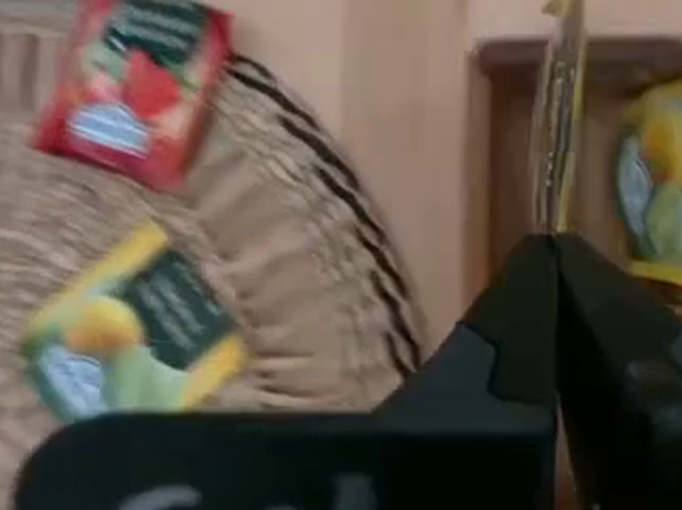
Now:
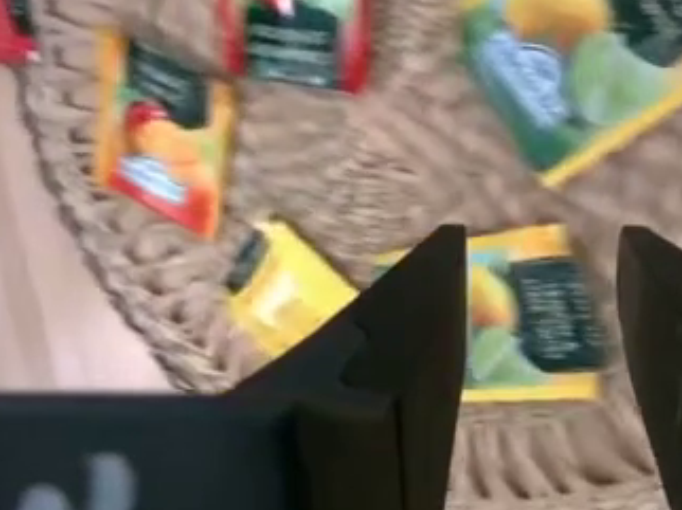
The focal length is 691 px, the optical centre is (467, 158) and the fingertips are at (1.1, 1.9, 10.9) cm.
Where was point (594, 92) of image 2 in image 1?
[129, 393]
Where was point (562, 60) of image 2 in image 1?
[104, 369]
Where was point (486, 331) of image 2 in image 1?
out of view
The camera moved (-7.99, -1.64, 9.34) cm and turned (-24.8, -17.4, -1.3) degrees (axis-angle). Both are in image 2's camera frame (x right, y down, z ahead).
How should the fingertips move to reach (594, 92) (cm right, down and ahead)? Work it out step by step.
Match in image 1: (129, 393)
Lens distortion: small
Corrected for the turn = (129, 393) rotated by (24.8, 17.4, 1.3) degrees = (372, 72)
Shift in x = 372 - 594 = -222 px
Pixels from centre = 372 - 467 = -95 px
Depth = (focal length * move right - pixels from centre * move ahead) / shift = (691 * (-7.99) - (-95) * 9.34) / (-222) = (-5521.09 - (-887.3)) / (-222) = -4633.79 / (-222) = 20.9 cm
Right of the camera = (x - centre x) * depth / focal length = (594 - 467) * 20.9 / 691 = 3.8 cm
Down from the camera = (y - centre y) * depth / focal length = (92 - 158) * 20.9 / 691 = -2.0 cm
From the fingertips = (right, down, depth) - fingertips = (3.8, -2.0, 20.9) - (1.1, 1.9, 10.9) = (2.7, -3.9, 10.0) cm
Between the fingers? no
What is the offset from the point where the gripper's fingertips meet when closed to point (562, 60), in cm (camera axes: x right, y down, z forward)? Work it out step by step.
Match in image 1: (104, 369)
Lens distortion: small
Corrected for the turn = (104, 369) rotated by (24.8, 17.4, 1.3) degrees = (349, 51)
Shift in x = 349 - 562 = -213 px
Pixels from centre = 349 - 467 = -118 px
Depth = (focal length * move right - pixels from centre * move ahead) / shift = (691 * (-7.99) - (-118) * 9.34) / (-213) = (-5521.09 - (-1102.12)) / (-213) = -4418.97 / (-213) = 20.7 cm
Right of the camera = (x - centre x) * depth / focal length = (562 - 467) * 20.7 / 691 = 2.8 cm
Down from the camera = (y - centre y) * depth / focal length = (60 - 158) * 20.7 / 691 = -2.9 cm
From the fingertips = (right, down, depth) - fingertips = (2.8, -2.9, 20.7) - (1.1, 1.9, 10.9) = (1.7, -4.8, 9.8) cm
Between the fingers? no
